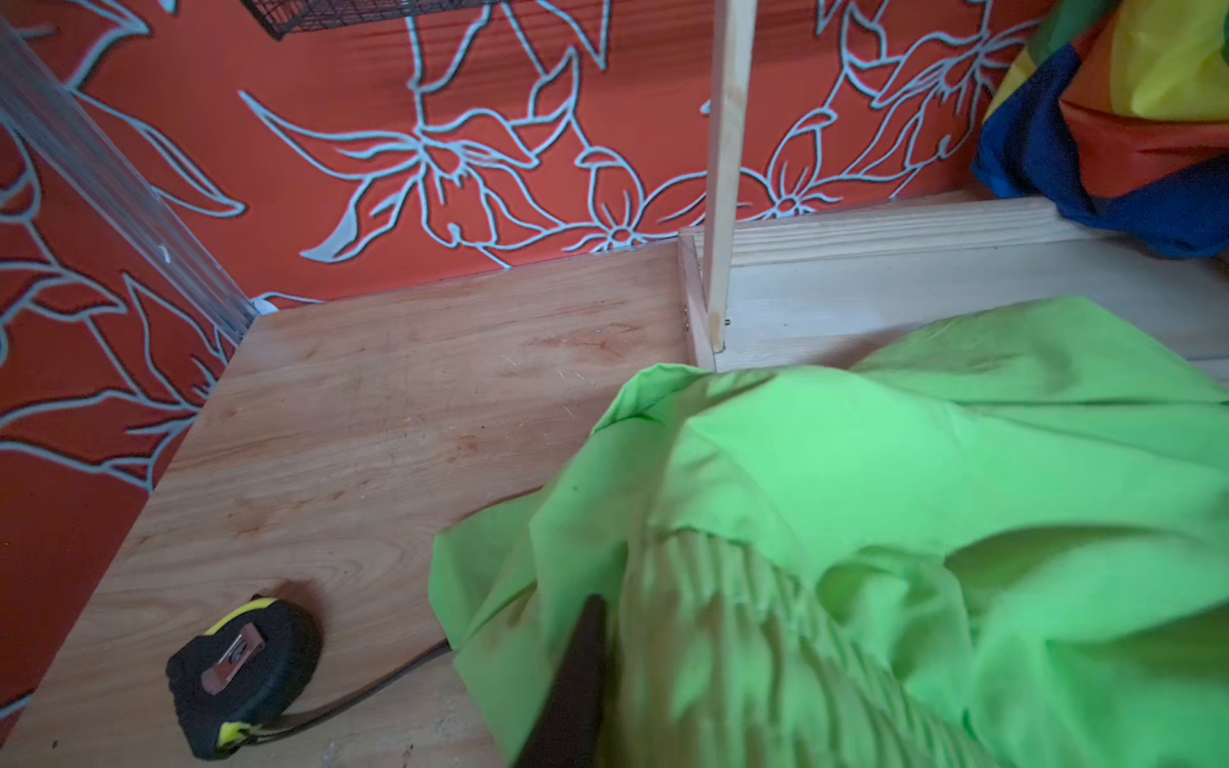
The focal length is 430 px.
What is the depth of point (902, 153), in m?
0.557
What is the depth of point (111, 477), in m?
0.391
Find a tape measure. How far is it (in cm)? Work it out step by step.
Position in the image: (237, 676)
Edge pixels: (208, 629), (276, 717)
Span in pixels = √((276 - 208)² + (717 - 629)²) = 111 px
Actual span ≈ 7.1 cm
Distance from the camera = focal length × actual span / span in pixels = 430 × 7.1 / 111 = 27.5 cm
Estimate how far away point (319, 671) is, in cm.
28.3
